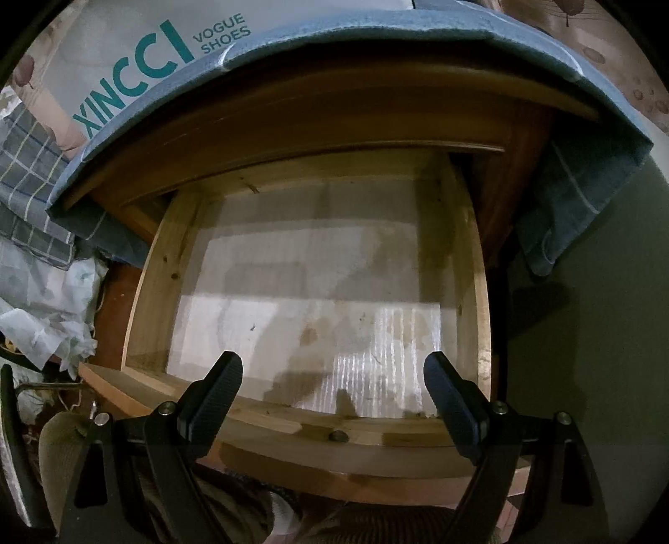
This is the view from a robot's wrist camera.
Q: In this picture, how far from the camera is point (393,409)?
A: Approximately 20.3 cm.
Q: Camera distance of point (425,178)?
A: Depth: 27.9 cm.
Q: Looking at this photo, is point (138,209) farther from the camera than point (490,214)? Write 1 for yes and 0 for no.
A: 1
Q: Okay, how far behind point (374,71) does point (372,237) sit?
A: by 19.7 cm
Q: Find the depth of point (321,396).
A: Looks like 22.1 cm.
